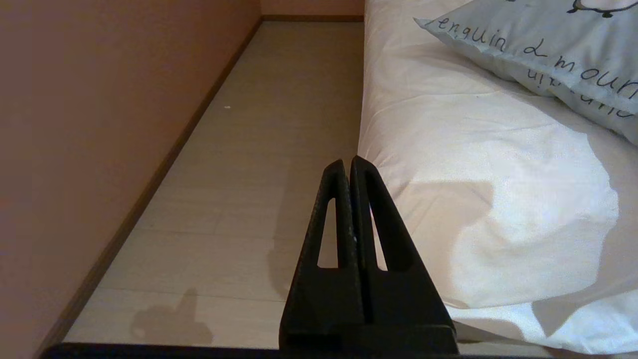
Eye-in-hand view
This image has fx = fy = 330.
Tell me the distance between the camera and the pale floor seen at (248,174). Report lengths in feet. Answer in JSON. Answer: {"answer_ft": 3.8}
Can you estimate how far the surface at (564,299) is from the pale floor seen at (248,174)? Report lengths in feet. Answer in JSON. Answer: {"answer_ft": 3.1}
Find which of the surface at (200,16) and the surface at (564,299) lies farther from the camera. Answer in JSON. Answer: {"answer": "surface at (200,16)"}
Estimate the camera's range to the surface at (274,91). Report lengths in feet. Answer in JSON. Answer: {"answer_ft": 5.0}
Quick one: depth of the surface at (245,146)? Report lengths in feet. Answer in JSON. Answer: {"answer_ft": 4.1}
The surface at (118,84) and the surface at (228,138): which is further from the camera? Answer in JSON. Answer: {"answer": "surface at (228,138)"}
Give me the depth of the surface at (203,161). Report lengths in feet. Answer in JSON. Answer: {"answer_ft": 4.0}
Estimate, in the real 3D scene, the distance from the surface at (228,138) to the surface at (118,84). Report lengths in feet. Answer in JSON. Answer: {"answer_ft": 1.4}
